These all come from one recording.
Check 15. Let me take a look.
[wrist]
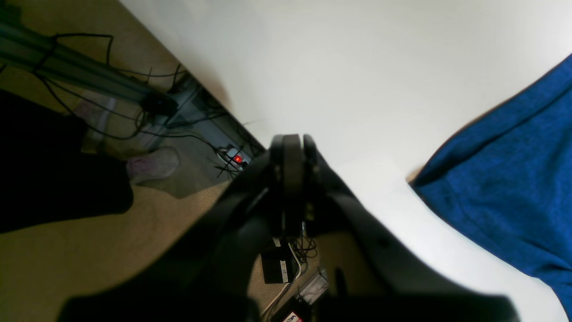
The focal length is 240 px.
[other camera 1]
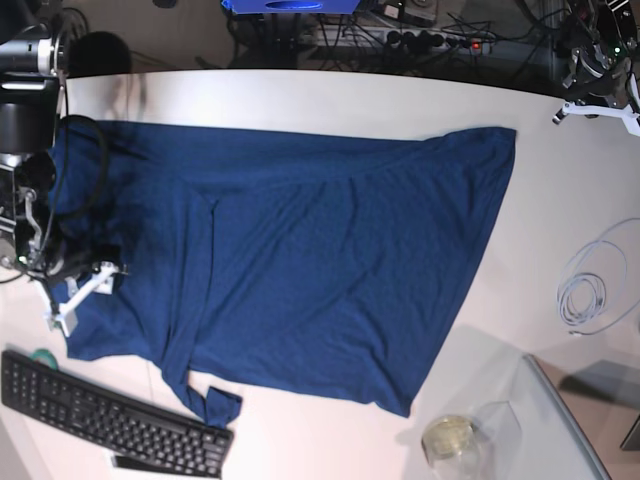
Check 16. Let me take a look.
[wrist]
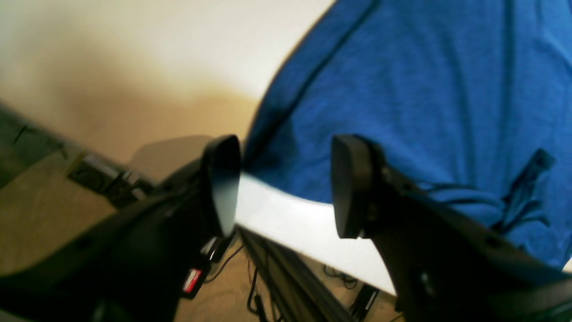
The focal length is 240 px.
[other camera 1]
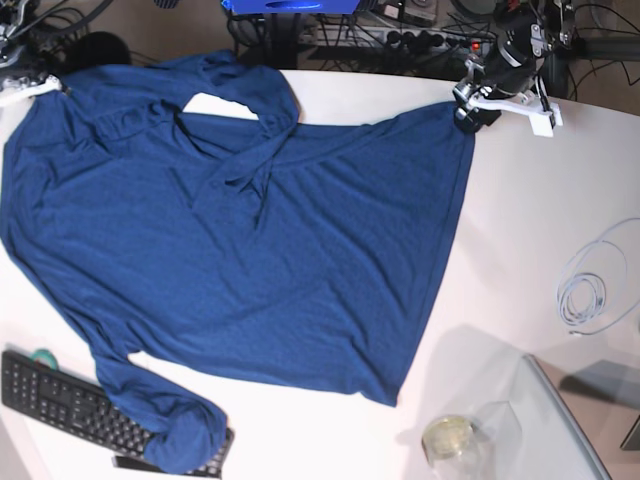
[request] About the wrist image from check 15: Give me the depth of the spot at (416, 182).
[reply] 179 mm.
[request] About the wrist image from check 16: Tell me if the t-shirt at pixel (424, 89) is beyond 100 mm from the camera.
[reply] Yes.
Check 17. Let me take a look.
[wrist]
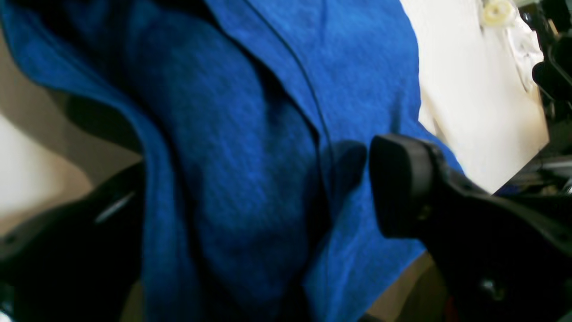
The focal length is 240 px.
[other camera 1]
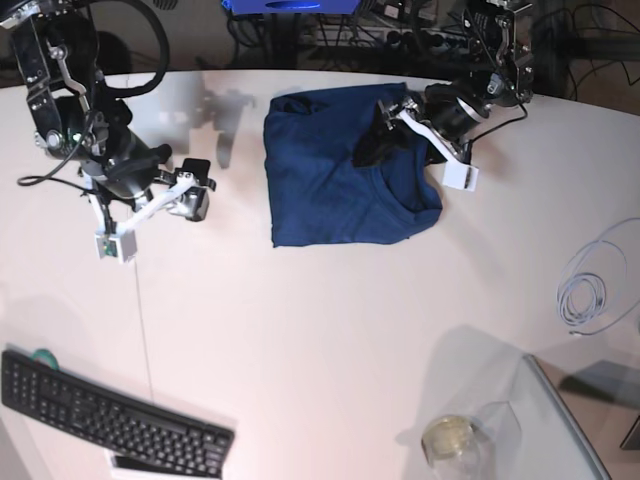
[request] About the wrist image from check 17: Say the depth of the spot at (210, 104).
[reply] 77 mm.
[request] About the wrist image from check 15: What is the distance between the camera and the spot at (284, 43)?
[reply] 180 mm.
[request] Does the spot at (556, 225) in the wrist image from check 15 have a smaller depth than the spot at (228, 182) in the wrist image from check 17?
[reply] No.
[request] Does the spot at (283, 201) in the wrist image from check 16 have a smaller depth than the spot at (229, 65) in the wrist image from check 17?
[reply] No.
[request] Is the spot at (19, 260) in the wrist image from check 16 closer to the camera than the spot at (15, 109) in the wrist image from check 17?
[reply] No.
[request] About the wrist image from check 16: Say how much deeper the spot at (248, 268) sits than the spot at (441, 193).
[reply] 750 mm.
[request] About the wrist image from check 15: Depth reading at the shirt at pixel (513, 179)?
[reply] 178 mm.
